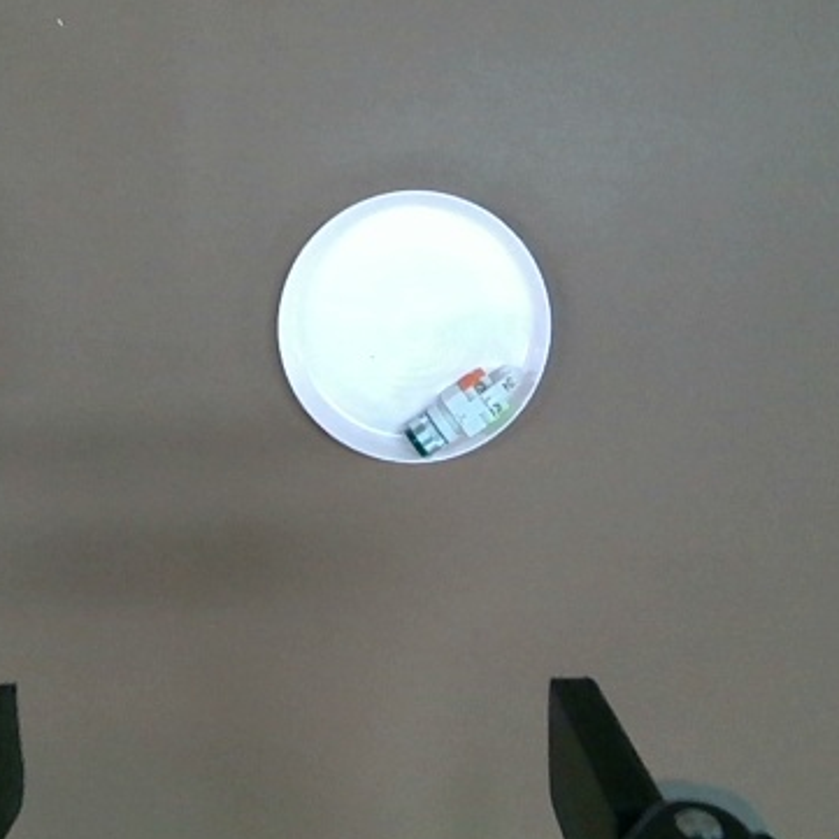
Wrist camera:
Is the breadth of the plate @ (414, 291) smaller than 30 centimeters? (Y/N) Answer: Y
